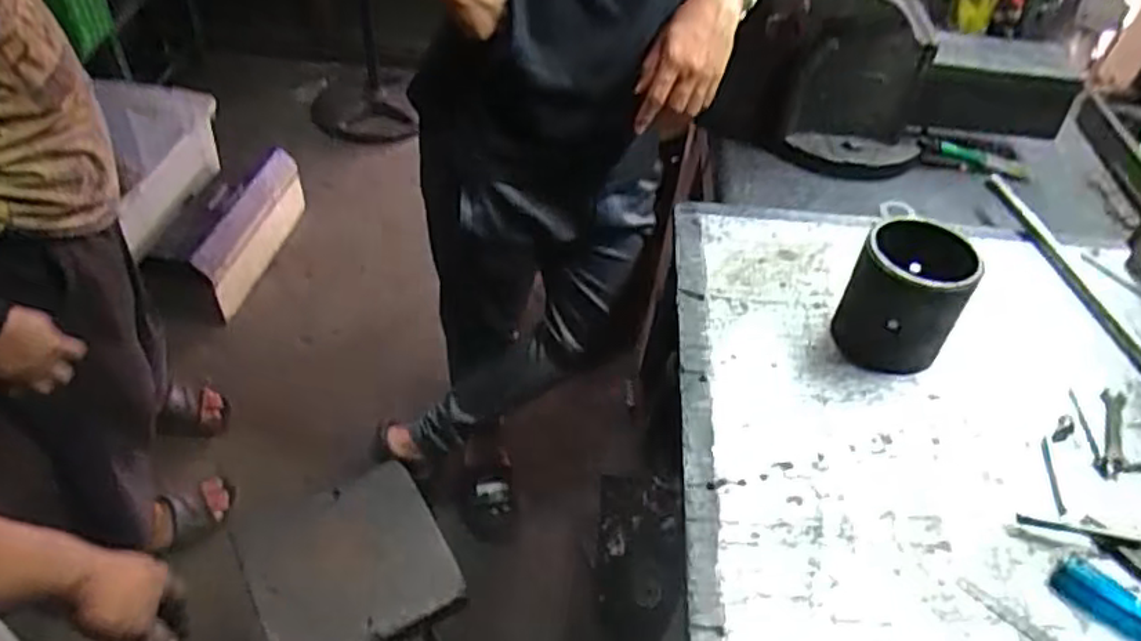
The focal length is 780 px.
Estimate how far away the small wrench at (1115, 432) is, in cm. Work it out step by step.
Edges: (1113, 392), (1116, 475)
Physical size across the line of sight ≈ 8.3 cm
Apparent size = √((1116 − 1113)² + (475 − 392)²) = 83 px
Depth = focal length × physical size ÷ apparent size = 780 × 8.3 ÷ 83 = 78.0 cm
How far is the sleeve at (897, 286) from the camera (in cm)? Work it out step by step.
Edges: (939, 223), (877, 372)
Physical size across the line of sight ≈ 17.1 cm
Apparent size = √((939 − 877)² + (372 − 223)²) = 161 px
Depth = focal length × physical size ÷ apparent size = 780 × 17.1 ÷ 161 = 82.8 cm
